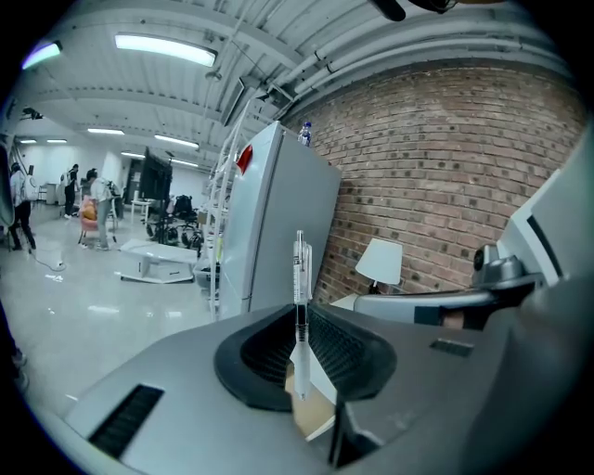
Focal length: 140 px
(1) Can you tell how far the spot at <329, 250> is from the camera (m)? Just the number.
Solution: 0.995
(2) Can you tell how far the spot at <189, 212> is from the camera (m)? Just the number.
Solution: 3.924
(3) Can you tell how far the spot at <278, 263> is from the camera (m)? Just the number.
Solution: 0.711
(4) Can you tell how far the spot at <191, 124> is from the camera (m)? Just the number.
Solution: 2.222
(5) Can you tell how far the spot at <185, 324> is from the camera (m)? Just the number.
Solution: 0.928
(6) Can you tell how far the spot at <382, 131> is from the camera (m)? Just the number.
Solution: 0.713
